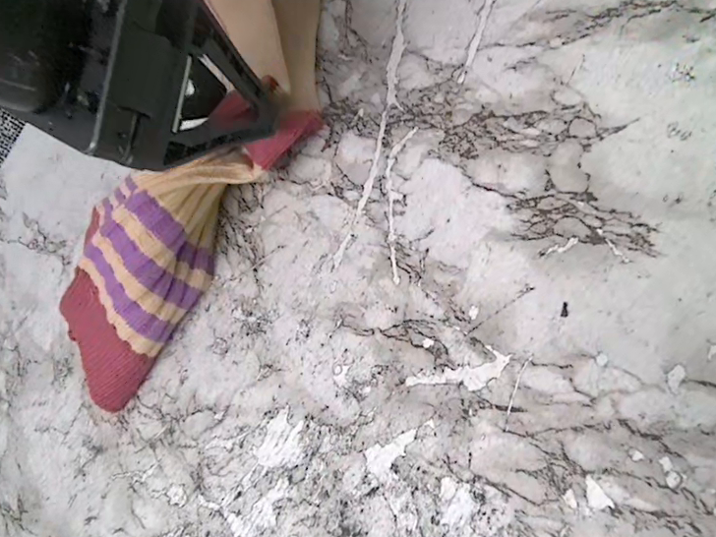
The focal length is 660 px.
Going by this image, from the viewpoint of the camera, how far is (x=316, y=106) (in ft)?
1.29

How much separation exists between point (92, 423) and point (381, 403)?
0.684 feet

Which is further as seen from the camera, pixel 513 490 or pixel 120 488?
pixel 120 488

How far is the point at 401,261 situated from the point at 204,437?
0.14 meters

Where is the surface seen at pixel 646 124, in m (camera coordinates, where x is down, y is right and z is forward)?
(-0.054, 0.119, 0.270)

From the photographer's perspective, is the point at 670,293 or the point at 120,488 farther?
the point at 120,488

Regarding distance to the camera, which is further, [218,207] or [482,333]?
[218,207]

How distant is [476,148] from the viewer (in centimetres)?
31.9

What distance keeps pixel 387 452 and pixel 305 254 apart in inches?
4.75

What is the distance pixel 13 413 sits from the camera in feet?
1.53

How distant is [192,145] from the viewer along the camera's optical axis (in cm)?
33.1

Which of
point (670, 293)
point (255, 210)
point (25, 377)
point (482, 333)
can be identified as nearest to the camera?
point (670, 293)

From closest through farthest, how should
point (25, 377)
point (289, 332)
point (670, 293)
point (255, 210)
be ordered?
point (670, 293) → point (289, 332) → point (255, 210) → point (25, 377)

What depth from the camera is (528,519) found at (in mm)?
230

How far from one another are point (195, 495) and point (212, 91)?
0.18m

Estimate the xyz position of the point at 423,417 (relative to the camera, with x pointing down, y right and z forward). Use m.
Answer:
(0.060, 0.028, 0.275)

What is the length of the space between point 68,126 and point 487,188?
0.568ft

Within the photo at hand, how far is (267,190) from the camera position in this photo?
0.40 meters

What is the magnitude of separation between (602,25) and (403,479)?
20.9cm

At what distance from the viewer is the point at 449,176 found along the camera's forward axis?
32.1 centimetres

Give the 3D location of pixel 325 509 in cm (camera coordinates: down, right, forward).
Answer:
(10.0, -1.4, 28.5)

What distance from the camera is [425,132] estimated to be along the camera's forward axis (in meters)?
0.34

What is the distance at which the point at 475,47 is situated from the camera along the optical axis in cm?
34.6
